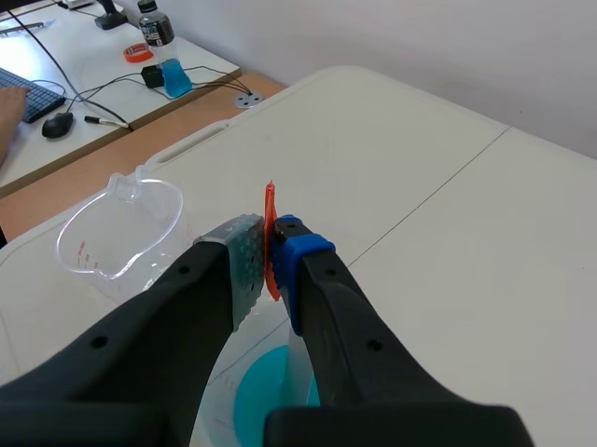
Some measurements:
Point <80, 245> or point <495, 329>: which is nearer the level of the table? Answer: point <495, 329>
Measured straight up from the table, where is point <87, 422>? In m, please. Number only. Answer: 0.232
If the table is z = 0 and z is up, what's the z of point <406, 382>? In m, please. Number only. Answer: 0.215
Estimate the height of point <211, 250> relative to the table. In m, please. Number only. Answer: 0.198
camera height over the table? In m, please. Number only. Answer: 0.276
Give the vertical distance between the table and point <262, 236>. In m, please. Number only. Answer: 0.177
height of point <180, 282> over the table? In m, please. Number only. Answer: 0.207
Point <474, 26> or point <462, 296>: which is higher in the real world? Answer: point <474, 26>
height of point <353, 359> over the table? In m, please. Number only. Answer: 0.214
